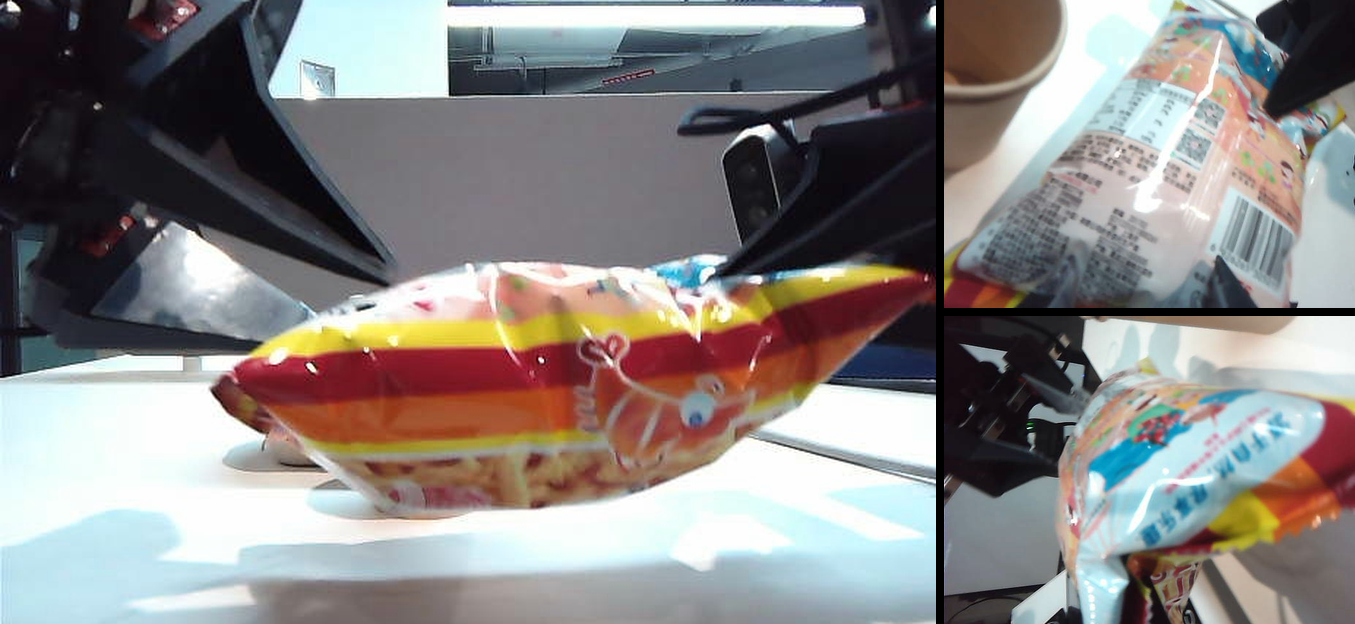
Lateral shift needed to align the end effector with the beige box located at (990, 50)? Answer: Left 0.083 metres.
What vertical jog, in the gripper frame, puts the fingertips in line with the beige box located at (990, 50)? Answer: Up 0.038 metres.
